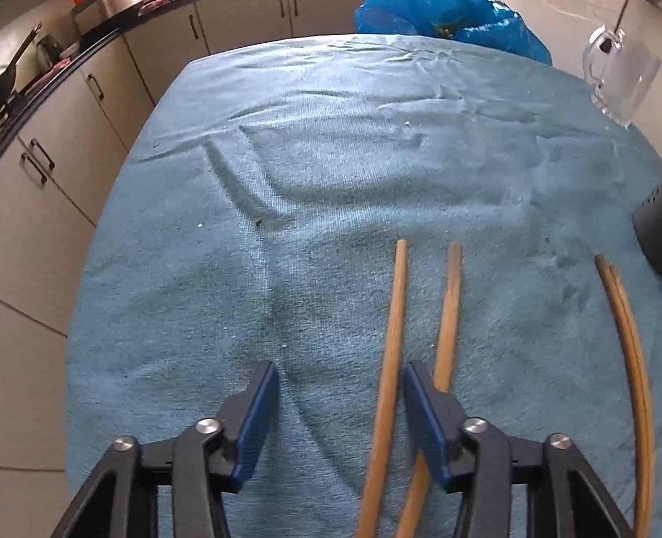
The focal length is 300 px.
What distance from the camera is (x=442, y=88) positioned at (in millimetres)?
233

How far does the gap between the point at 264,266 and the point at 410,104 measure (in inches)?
7.14

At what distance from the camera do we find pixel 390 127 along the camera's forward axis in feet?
0.656

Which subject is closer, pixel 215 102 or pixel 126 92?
pixel 215 102

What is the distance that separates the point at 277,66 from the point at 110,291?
0.270m

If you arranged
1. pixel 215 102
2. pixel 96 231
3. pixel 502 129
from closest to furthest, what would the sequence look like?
1. pixel 96 231
2. pixel 502 129
3. pixel 215 102

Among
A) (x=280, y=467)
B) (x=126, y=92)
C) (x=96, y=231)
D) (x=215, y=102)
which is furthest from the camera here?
(x=126, y=92)

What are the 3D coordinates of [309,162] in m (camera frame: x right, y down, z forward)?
(-0.014, -0.068, 0.183)

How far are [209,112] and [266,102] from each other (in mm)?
54

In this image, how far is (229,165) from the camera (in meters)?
0.187

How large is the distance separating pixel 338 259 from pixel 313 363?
5.3 cm

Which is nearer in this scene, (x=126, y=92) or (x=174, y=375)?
(x=174, y=375)

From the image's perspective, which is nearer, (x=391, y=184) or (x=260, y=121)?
(x=391, y=184)

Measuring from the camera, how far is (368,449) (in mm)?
105

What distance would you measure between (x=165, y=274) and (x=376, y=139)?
160 mm

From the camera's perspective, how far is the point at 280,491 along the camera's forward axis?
9.7 centimetres

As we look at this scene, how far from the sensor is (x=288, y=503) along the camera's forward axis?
0.095 m

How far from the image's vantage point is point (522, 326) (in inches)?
4.96

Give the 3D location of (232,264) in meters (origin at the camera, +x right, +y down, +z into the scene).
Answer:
(-0.051, -0.003, 0.149)

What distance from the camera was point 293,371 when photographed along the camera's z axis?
0.123 m

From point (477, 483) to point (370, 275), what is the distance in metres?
0.105

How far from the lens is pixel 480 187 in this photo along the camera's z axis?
17.0cm

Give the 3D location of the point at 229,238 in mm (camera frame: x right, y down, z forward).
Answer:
(-55, -17, 158)
